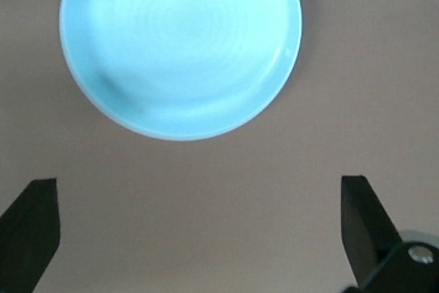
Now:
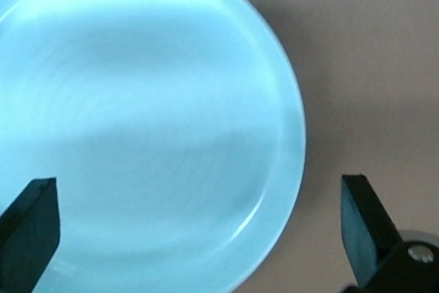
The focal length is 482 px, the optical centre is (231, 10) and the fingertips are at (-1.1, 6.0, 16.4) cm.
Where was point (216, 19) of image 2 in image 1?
out of view
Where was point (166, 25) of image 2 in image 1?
out of view
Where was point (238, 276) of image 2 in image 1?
[260, 106]
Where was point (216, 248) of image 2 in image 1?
[244, 93]
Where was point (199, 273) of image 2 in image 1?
[234, 108]
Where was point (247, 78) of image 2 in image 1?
out of view
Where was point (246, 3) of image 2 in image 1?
out of view
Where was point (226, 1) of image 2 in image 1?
out of view
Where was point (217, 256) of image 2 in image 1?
[246, 97]
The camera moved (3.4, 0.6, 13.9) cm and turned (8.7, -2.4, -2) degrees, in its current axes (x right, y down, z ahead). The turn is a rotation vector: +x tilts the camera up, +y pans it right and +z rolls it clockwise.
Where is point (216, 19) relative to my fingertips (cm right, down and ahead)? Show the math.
In image 1: out of view, so can't triangulate
Estimated depth ≈ 23.5 cm
Right of the camera = (x - centre x) · depth / focal length = (216 - 231) · 23.5 / 482 = -0.7 cm
Down from the camera = (y - centre y) · depth / focal length = (19 - 10) · 23.5 / 482 = 0.4 cm
Offset = (right, down, depth) - fingertips = (-0.7, 0.4, 23.5) - (-1.1, 6.0, 16.4) = (0.4, -5.6, 7.1) cm
Between the fingers? no
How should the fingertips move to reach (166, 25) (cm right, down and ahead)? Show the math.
In image 1: out of view, so can't triangulate
Estimated depth ≈ 23.9 cm
Right of the camera = (x - centre x) · depth / focal length = (166 - 231) · 23.9 / 482 = -3.2 cm
Down from the camera = (y - centre y) · depth / focal length = (25 - 10) · 23.9 / 482 = 0.7 cm
Offset = (right, down, depth) - fingertips = (-3.2, 0.7, 23.9) - (-1.1, 6.0, 16.4) = (-2.1, -5.3, 7.5) cm
Between the fingers? no
